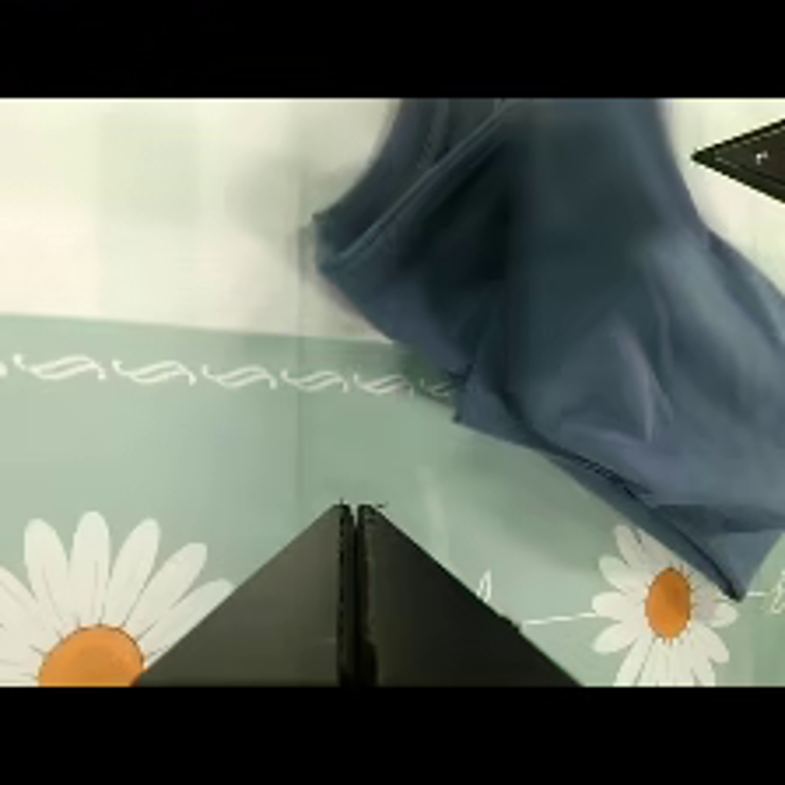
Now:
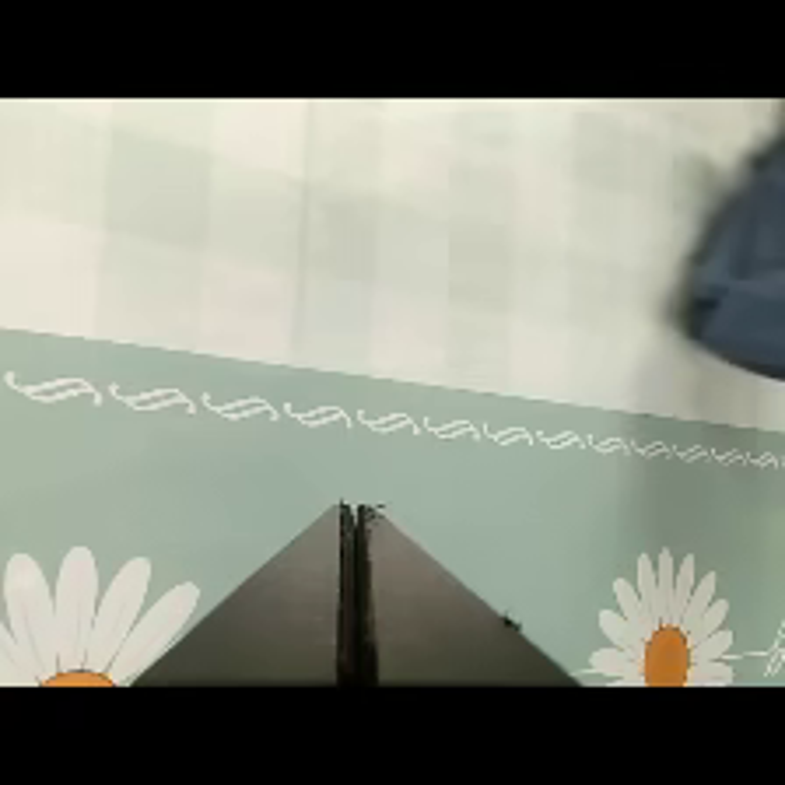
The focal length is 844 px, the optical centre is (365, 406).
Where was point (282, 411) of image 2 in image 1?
[279, 378]
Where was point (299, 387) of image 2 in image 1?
[295, 354]
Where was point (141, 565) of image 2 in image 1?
[151, 527]
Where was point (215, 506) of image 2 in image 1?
[218, 470]
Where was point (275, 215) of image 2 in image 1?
[265, 190]
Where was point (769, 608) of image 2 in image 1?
[773, 550]
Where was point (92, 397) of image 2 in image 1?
[97, 373]
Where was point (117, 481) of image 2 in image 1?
[124, 450]
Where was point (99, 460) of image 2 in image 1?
[107, 431]
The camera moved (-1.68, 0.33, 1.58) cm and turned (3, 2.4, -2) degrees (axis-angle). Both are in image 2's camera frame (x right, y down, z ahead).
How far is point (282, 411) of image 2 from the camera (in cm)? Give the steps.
Match in image 1: (279, 378)
Lens distortion: small
Without the rotation = (279, 378) rotated by (-3, -2.4, 2) degrees = (243, 419)
Parallax in x = 243 - 282 = -39 px
Pixels from centre = 243 - 365 = -122 px
Depth = (focal length · move right - pixels from centre · move ahead) / parallax = (844 · (-1.68) - (-122) · 1.58) / (-39) = (-1417.92 - (-192.76)) / (-39) = -1225.16 / (-39) = 31.4 cm
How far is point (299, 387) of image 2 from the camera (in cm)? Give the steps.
Match in image 1: (295, 354)
Lens distortion: small
Without the rotation = (295, 354) rotated by (-3, -2.4, 2) degrees = (261, 395)
Parallax in x = 261 - 299 = -38 px
Pixels from centre = 261 - 365 = -104 px
Depth = (focal length · move right - pixels from centre · move ahead) / parallax = (844 · (-1.68) - (-104) · 1.58) / (-38) = (-1417.92 - (-164.32)) / (-38) = -1253.6 / (-38) = 33.0 cm
